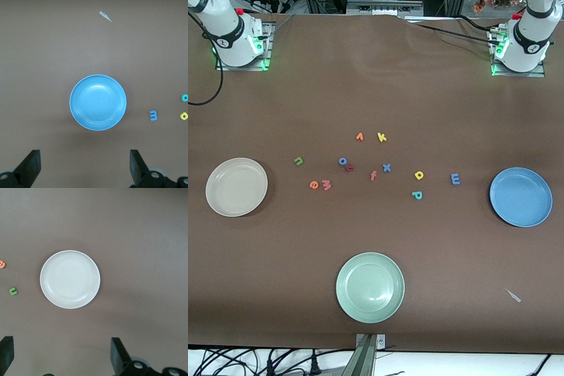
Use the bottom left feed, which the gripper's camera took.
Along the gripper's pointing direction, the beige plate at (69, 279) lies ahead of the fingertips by 16 in.
